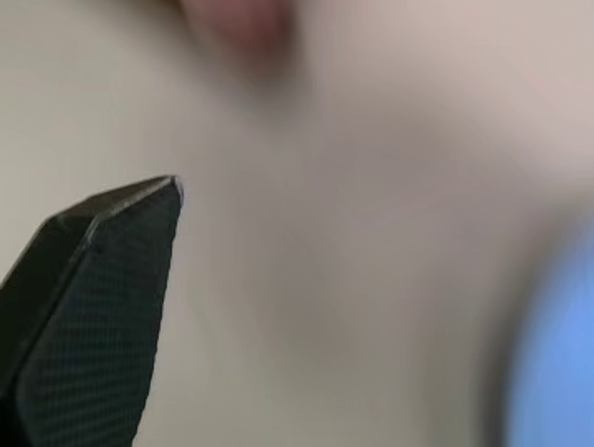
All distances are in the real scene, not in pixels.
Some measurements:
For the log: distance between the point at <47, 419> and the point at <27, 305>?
Around 11 mm.
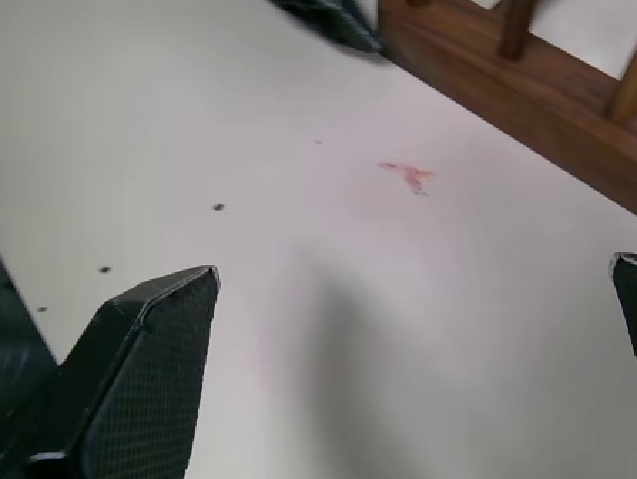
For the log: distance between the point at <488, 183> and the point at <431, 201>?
Around 19 mm.
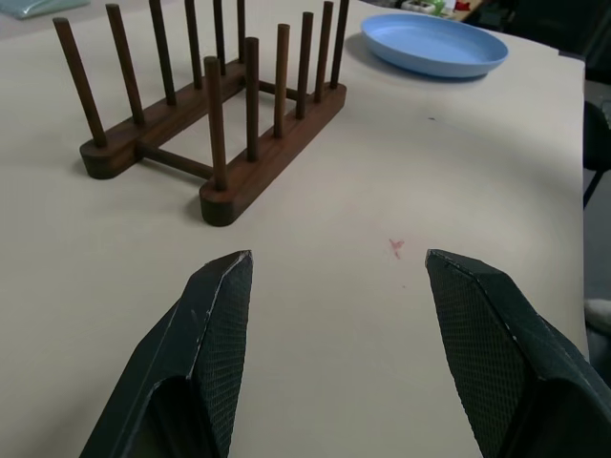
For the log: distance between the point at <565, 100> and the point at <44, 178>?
Around 534 mm.
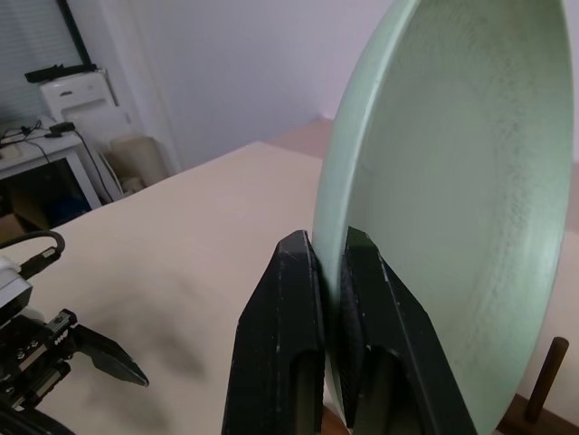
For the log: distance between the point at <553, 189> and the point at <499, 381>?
Around 102 mm.
